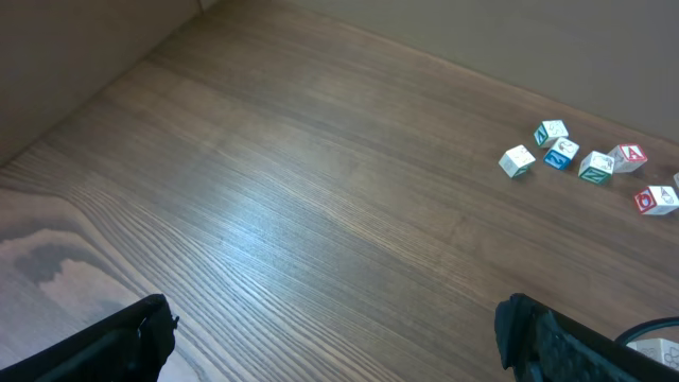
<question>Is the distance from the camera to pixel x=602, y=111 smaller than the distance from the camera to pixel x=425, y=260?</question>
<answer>No.</answer>
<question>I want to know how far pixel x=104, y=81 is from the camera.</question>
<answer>60.4 cm.</answer>
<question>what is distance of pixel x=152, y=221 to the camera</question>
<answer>47.4 cm.</answer>
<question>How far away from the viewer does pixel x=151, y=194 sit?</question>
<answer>49.5 cm.</answer>
